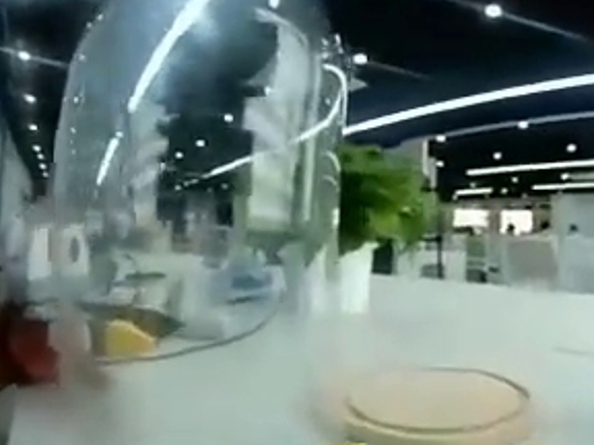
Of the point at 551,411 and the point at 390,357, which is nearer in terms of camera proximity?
the point at 551,411

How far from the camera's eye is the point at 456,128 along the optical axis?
5.04 metres

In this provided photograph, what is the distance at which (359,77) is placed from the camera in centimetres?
433.0

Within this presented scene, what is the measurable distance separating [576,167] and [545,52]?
1.71 meters

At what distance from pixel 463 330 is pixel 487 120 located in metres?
4.76

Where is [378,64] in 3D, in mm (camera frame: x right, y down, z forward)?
(722, -1549, 4040)

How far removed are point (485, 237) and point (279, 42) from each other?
5061mm

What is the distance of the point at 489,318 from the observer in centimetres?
70.8

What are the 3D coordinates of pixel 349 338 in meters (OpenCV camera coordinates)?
(0.069, 0.161, 0.588)

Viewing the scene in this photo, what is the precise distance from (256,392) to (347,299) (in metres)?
0.43

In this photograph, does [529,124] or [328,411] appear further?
[529,124]

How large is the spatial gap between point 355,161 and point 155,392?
48.6 centimetres

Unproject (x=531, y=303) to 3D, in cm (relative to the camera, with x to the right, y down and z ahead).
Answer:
(51.5, 18.5, 85.9)

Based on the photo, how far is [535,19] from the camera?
286.2 cm

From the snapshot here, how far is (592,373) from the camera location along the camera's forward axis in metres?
0.34

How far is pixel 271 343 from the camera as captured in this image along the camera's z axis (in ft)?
1.89

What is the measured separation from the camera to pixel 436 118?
494.1 centimetres

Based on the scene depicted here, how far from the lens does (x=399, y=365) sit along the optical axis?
17.83 inches

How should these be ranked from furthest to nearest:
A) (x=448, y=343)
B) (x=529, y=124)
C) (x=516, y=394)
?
(x=529, y=124) > (x=448, y=343) > (x=516, y=394)

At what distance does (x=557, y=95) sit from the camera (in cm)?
387.1

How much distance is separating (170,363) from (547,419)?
385 millimetres

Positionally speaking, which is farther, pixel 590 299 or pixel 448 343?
pixel 590 299

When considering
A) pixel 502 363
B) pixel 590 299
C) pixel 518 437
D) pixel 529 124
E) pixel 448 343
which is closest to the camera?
pixel 518 437
